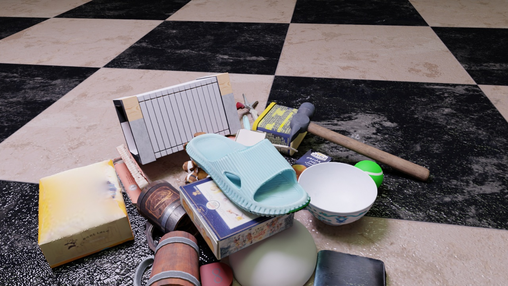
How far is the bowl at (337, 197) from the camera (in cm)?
69.6
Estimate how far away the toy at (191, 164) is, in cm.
79.1
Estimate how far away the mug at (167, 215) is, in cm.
67.3
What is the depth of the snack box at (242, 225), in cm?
61.2
